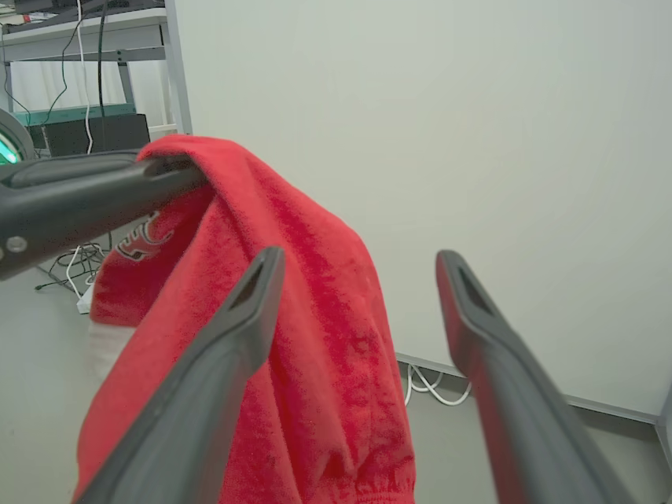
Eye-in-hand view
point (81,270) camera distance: 1.372m.
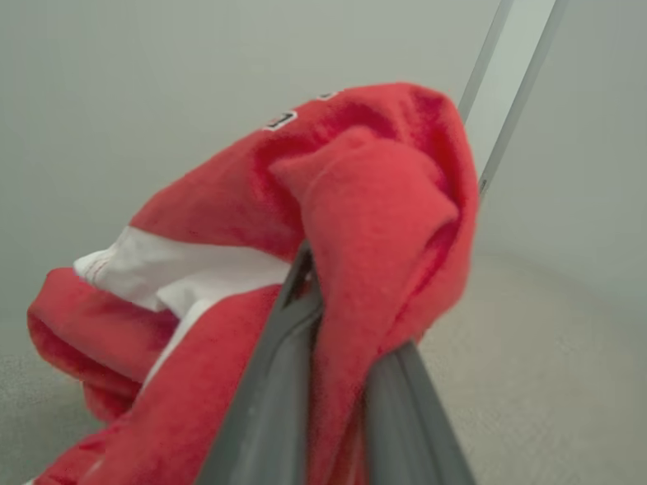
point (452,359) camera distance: 0.384m.
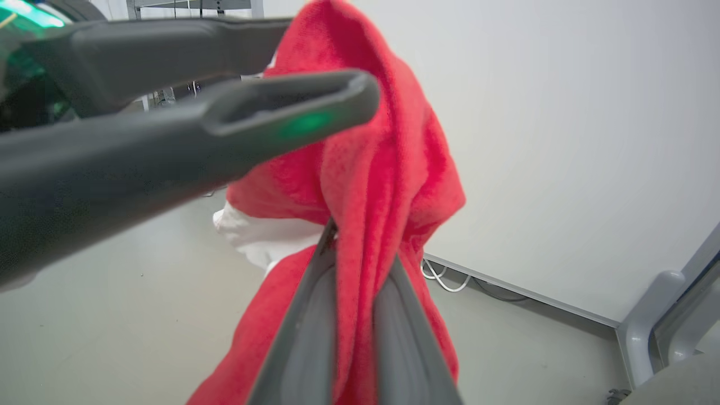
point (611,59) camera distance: 0.403m.
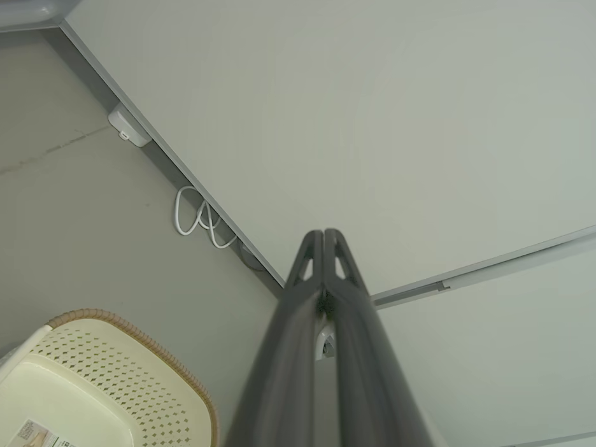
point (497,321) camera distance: 0.903m.
